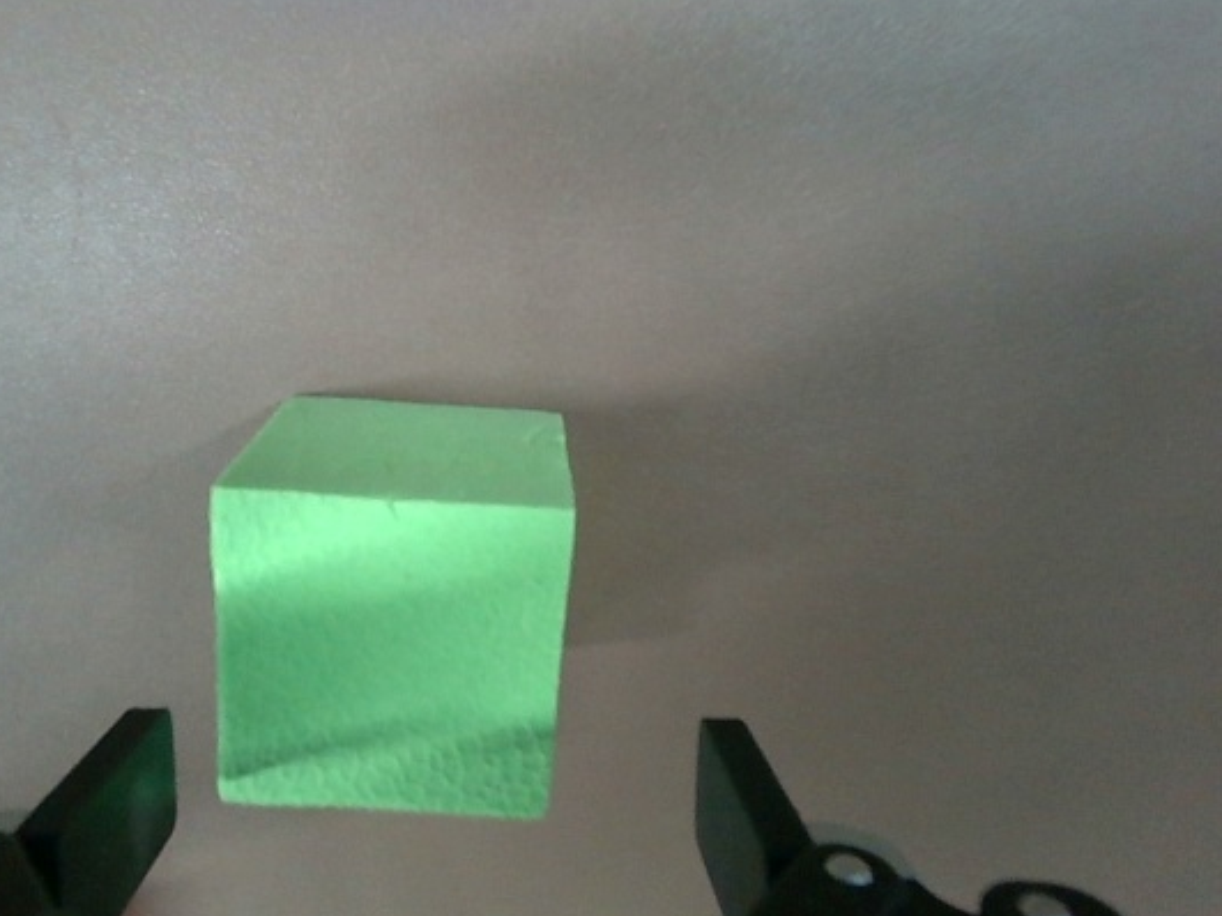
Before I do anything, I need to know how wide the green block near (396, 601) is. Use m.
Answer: Around 0.059 m.
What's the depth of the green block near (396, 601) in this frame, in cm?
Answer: Around 14.8 cm.
